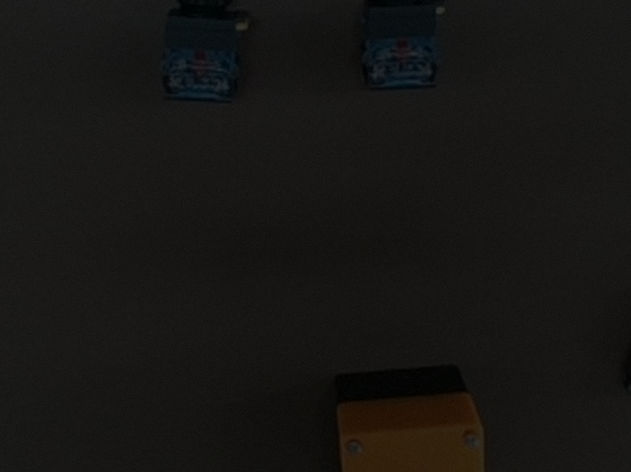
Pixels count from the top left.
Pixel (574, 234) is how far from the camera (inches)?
18.7 inches or so.

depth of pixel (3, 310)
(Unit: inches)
Around 18.9 inches.

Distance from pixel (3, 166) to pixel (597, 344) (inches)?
Estimated: 13.2 inches.

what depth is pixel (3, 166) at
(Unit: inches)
Maybe 17.8 inches.

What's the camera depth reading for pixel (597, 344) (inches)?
Looks like 19.7 inches.

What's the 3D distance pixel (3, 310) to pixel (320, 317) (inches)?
Straight line: 6.7 inches.

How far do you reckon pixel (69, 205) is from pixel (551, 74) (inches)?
Close to 10.1 inches.

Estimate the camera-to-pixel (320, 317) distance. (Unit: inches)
About 19.2 inches from the camera.

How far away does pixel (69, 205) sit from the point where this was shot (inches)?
About 18.2 inches from the camera.

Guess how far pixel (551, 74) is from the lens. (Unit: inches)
Pixel (551, 74) sits about 17.5 inches away.

